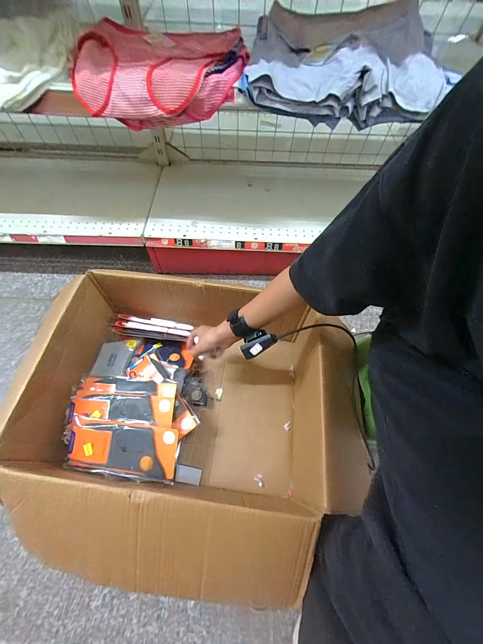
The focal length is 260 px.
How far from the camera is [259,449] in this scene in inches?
26.30

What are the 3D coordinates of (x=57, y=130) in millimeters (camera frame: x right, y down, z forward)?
(-583, -608, 840)

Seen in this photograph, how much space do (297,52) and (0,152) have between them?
3.097 ft

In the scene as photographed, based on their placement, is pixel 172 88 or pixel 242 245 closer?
pixel 172 88

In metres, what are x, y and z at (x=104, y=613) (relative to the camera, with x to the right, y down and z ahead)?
(-0.269, 0.571, 0.519)

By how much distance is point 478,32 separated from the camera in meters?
0.63

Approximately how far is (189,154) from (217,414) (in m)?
0.84

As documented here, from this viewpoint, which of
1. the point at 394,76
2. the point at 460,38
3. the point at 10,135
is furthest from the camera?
the point at 10,135

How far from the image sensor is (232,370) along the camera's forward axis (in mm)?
759

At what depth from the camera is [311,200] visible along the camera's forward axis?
0.95m

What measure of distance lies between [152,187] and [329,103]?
0.71m

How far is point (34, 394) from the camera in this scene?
544 millimetres

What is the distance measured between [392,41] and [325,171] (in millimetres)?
385

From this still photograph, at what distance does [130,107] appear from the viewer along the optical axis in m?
0.51

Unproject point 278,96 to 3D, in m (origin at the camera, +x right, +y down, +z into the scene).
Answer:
(0.070, -0.422, 0.495)

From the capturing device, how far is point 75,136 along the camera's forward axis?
870mm

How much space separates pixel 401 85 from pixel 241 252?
481 mm

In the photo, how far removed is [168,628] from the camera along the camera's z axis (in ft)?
1.68

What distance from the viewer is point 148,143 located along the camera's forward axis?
2.846 ft

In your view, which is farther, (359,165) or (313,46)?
(359,165)

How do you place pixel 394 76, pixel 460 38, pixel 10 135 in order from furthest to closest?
pixel 10 135, pixel 460 38, pixel 394 76

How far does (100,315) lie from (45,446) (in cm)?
31.2

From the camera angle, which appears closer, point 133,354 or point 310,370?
point 310,370
